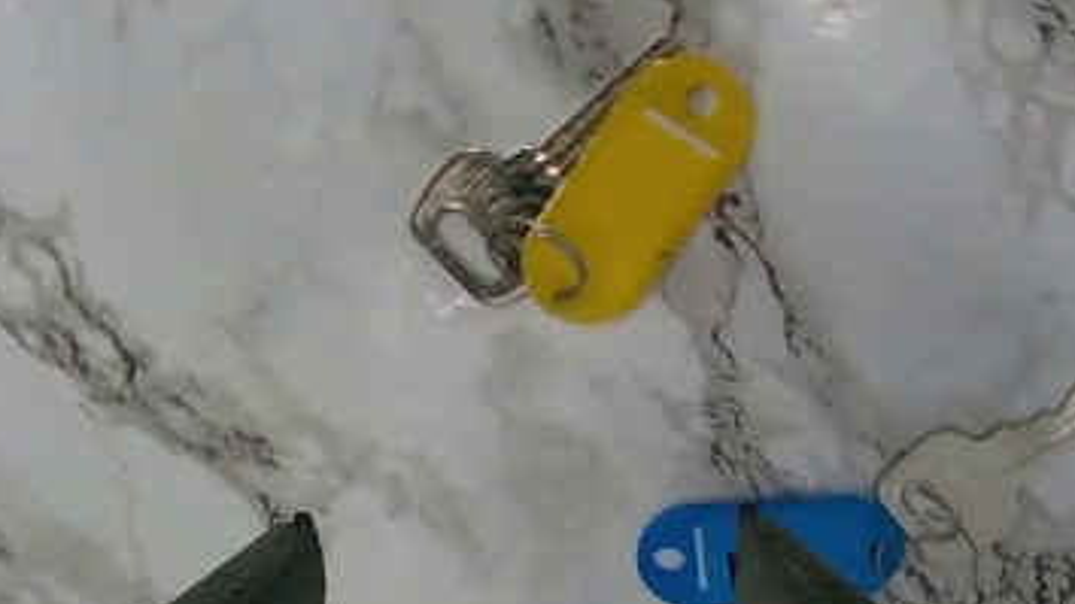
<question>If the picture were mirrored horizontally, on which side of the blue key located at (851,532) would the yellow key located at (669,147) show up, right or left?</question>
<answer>Right</answer>
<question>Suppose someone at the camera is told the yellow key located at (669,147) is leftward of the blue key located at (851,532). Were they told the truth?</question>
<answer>Yes</answer>
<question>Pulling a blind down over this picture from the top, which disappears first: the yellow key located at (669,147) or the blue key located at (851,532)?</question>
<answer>The yellow key</answer>
